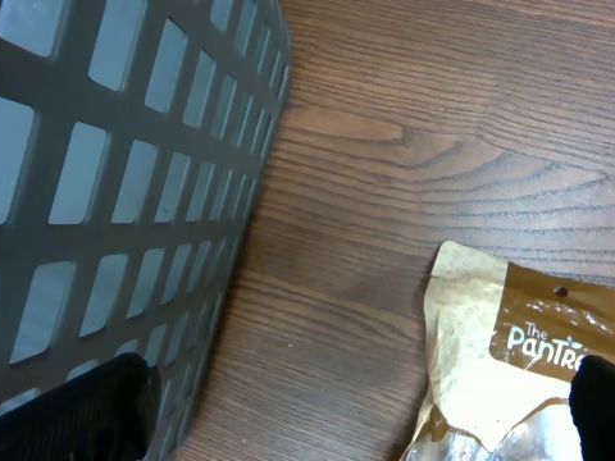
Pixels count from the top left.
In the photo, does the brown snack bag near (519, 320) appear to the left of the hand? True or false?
False
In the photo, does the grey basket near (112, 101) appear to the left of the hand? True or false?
True
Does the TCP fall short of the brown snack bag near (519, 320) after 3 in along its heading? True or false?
True
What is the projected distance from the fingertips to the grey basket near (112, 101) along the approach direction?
Around 4.4 cm
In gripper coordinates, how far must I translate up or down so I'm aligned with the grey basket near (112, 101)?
5.5 cm up
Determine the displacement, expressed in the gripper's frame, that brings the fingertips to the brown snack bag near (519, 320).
9.9 cm right, 8.1 cm down, 12.4 cm forward
